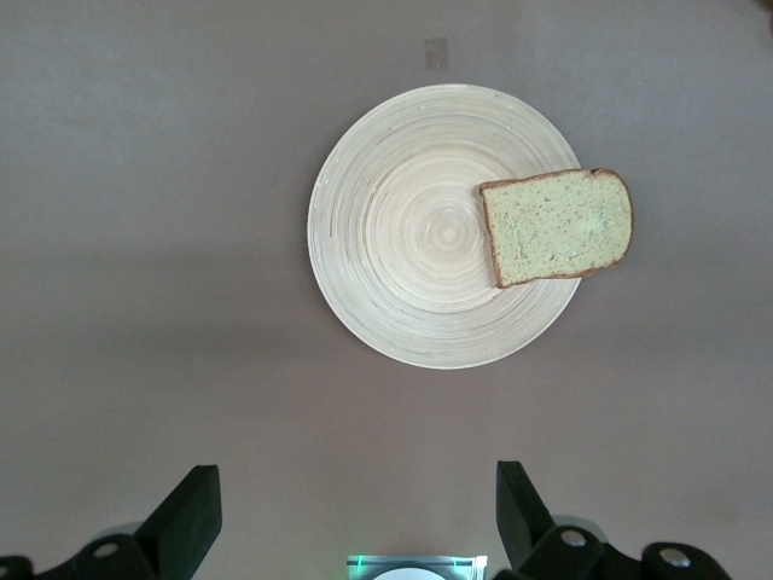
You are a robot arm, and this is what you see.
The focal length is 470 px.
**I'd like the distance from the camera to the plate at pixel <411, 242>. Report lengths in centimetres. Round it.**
The camera is 52 centimetres from the plate at pixel <411, 242>.

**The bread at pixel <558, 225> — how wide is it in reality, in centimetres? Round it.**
I'd say 14 centimetres.

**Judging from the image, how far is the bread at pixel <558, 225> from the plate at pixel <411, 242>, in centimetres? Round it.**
I get 16 centimetres.

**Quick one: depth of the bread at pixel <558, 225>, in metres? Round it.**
Estimated at 0.48 metres.

